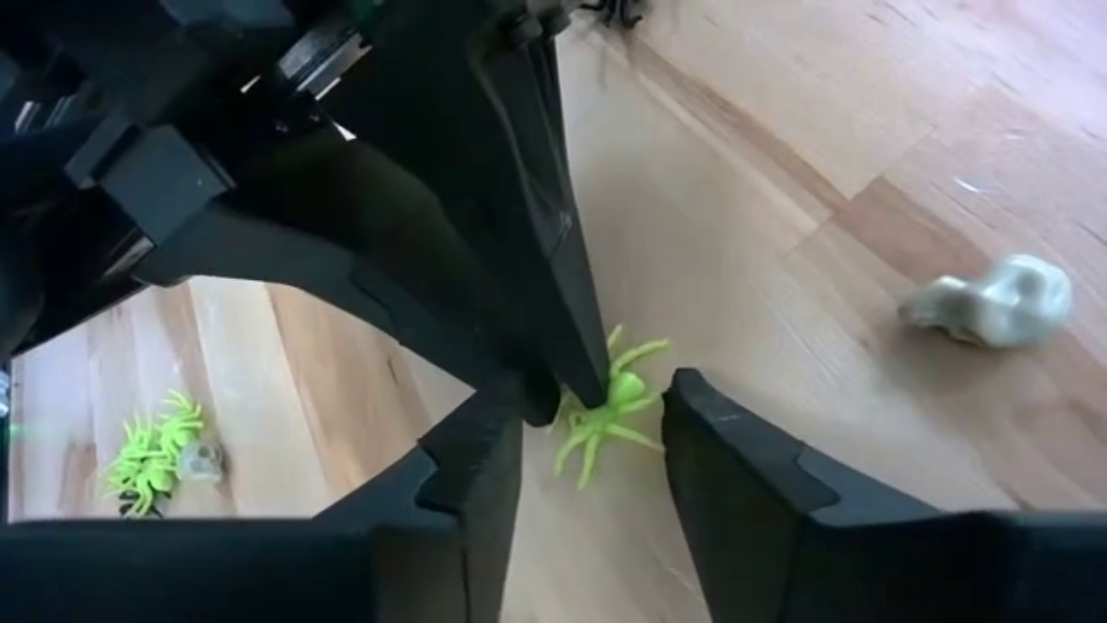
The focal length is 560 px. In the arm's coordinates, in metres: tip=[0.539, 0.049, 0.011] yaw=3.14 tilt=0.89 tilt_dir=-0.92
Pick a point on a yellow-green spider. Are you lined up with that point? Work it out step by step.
Yellow-green spider: pixel (604, 417)
Going straight down, the gripper lands at: (604, 401)
Error right in the picture ≈ -0.004 m
Error up in the picture ≈ -0.003 m
Picture right, in the arm's axes = (cos(yaw), sin(yaw)) = (cos(3.14), sin(3.14)) = (-1.000, 0.002)
Picture up, in the arm's axes = (-sin(yaw), cos(yaw)) = (-0.002, -1.000)
Move = error right × picture right + error up × picture up = -0.004 × (-1.000, 0.002) + (-0.003) × (-0.002, -1.000) = (0.004, 0.003) m
Target = tip + move = (0.539, 0.049) + (0.004, 0.003) = (0.543, 0.052) m
Length of the move = √(0.004² + 0.003²) = 0.005 m
Lined up (within 0.02 m)? 0.005 < 0.02, so yes
